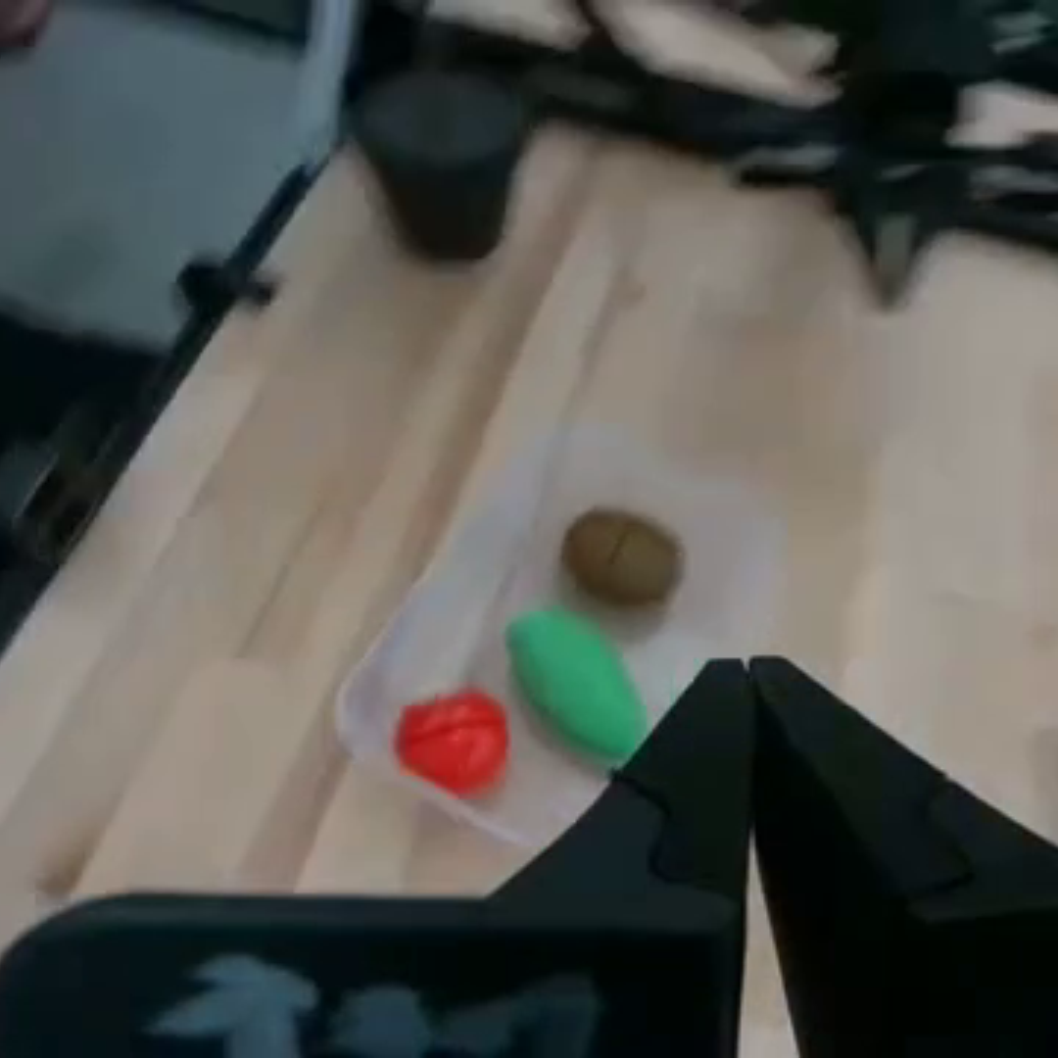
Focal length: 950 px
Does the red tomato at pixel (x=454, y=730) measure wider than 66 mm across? No
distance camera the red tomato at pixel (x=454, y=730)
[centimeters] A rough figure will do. 42 cm
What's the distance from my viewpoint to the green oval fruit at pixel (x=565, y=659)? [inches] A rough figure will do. 18 in
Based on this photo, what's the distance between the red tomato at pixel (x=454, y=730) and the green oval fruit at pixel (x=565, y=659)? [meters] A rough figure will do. 0.06 m
